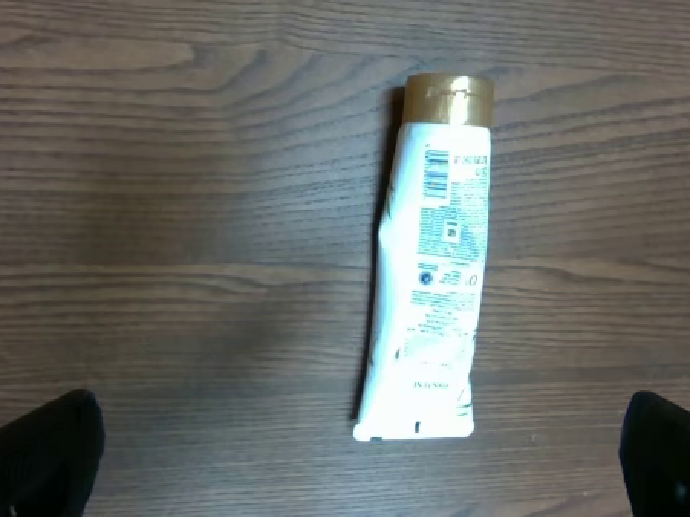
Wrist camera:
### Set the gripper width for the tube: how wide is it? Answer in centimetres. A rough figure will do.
6

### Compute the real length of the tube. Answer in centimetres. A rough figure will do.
20

